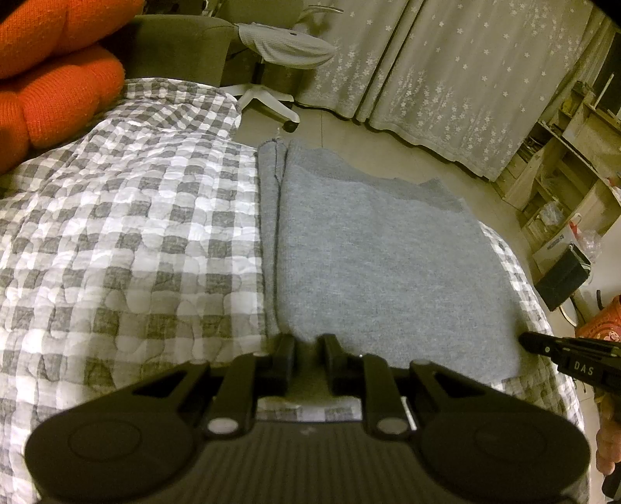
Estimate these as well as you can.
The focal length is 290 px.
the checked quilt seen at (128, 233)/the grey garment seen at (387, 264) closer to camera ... the checked quilt
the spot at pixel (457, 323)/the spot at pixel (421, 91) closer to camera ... the spot at pixel (457, 323)
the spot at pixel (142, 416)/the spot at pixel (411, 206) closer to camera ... the spot at pixel (142, 416)
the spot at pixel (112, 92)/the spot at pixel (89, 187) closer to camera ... the spot at pixel (89, 187)
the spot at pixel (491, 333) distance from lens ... 21.1 cm
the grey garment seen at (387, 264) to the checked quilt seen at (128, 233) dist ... 19.6 cm
